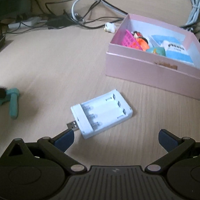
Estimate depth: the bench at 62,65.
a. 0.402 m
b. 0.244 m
b. 0.244 m

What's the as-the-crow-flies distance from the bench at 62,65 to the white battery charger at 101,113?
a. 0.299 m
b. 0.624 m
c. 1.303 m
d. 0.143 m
d. 0.143 m

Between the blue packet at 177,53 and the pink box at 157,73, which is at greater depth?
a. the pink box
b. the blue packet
b. the blue packet

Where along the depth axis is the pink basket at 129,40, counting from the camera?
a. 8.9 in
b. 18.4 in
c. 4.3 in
a. 8.9 in

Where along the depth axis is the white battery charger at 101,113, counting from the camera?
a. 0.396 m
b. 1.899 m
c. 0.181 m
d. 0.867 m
c. 0.181 m

